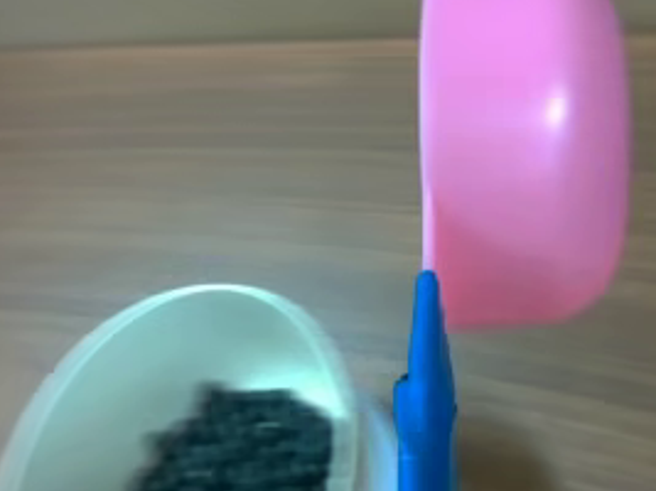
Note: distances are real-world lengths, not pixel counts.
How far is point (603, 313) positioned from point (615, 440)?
67 millimetres

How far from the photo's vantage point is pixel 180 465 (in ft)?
1.279

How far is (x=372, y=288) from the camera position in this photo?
0.458 meters

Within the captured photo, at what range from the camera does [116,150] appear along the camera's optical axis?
63.4 cm

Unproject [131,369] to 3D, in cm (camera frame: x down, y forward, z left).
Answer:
(6.0, 39.6, 9.3)

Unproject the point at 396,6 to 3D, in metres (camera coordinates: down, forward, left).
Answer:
(-0.158, 0.536, -0.047)

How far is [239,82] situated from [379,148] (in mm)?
150

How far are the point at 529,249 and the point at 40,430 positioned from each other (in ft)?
1.006

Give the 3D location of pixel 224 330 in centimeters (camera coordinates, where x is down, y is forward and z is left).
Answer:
(4.1, 38.8, 4.7)

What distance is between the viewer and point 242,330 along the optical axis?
0.382 meters

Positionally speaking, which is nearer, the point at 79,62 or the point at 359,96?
the point at 359,96

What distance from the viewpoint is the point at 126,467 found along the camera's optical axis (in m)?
0.405

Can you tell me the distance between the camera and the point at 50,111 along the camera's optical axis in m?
0.703

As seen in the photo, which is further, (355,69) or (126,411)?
(355,69)

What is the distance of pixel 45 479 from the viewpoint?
376mm

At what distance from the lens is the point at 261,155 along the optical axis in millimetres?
557

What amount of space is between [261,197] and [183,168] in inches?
3.20

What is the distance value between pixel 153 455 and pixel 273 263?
0.143 metres

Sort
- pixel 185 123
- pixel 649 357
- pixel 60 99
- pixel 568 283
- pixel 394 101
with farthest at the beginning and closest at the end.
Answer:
pixel 60 99 → pixel 185 123 → pixel 394 101 → pixel 649 357 → pixel 568 283

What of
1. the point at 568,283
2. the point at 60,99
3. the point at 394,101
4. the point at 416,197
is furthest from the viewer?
the point at 60,99

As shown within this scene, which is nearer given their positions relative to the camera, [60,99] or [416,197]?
[416,197]

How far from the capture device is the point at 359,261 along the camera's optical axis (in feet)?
1.547

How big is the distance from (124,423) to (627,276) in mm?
261
